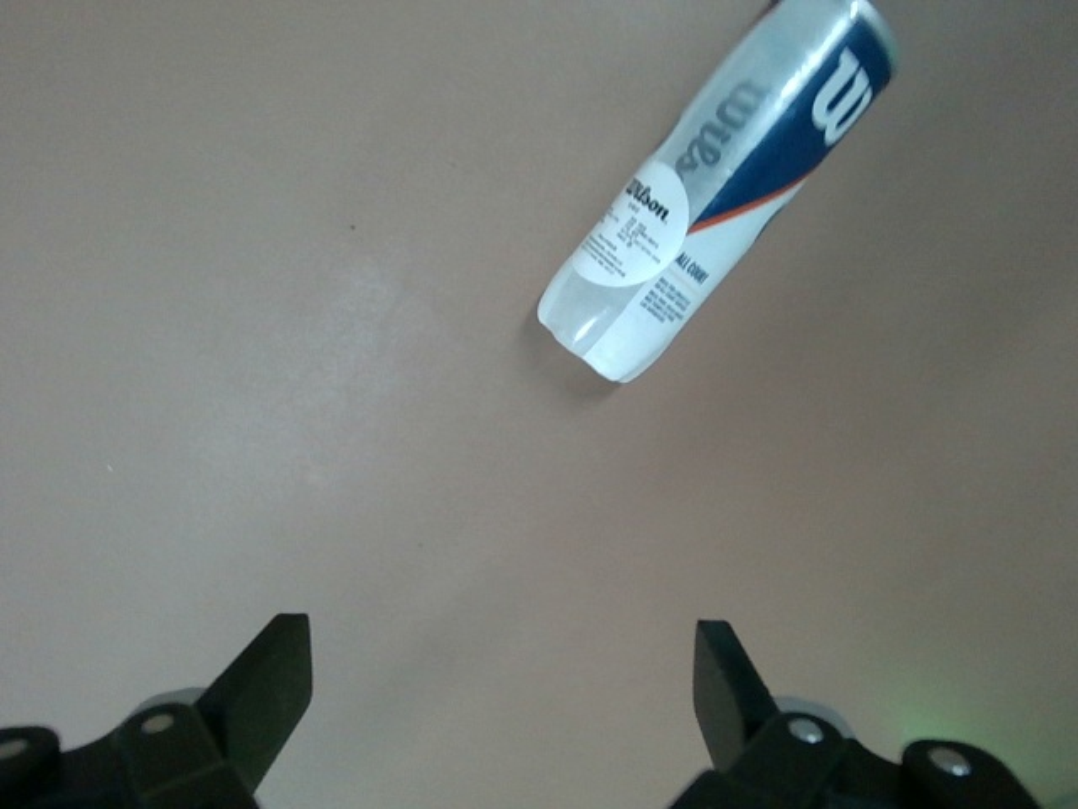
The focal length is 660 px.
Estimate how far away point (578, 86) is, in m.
0.370
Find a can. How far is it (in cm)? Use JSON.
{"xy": [805, 71], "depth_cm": 30.5}
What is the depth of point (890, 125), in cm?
37.9
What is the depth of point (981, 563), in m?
0.470
